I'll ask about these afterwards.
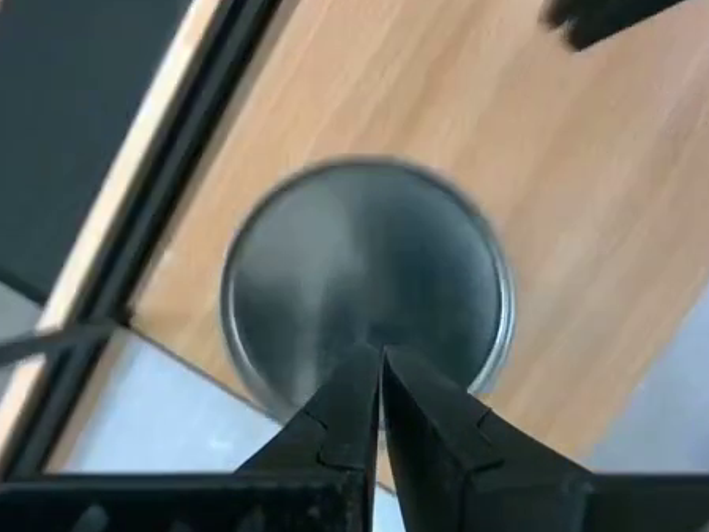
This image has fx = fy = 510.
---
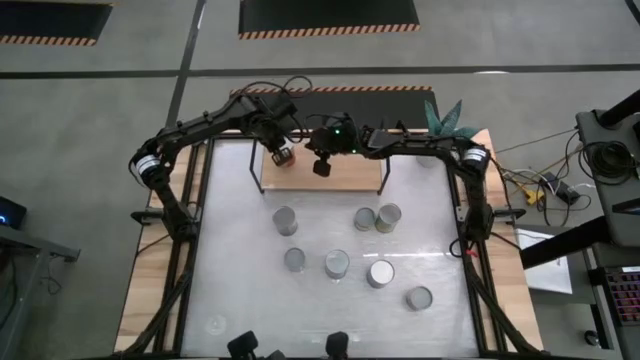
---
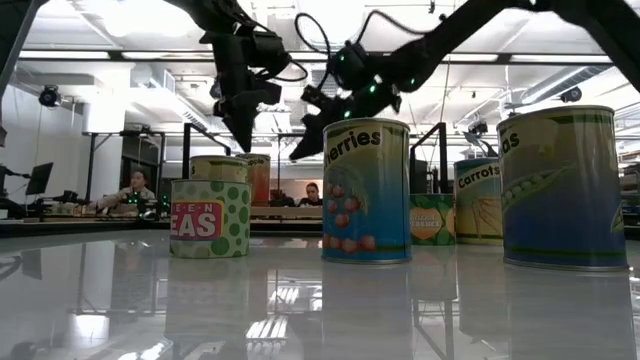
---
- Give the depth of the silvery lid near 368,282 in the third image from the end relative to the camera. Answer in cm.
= 10.7
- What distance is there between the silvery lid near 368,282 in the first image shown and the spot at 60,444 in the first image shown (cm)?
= 25.7
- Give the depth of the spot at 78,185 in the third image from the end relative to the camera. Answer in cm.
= 109.3
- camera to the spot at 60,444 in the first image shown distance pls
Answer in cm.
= 27.6
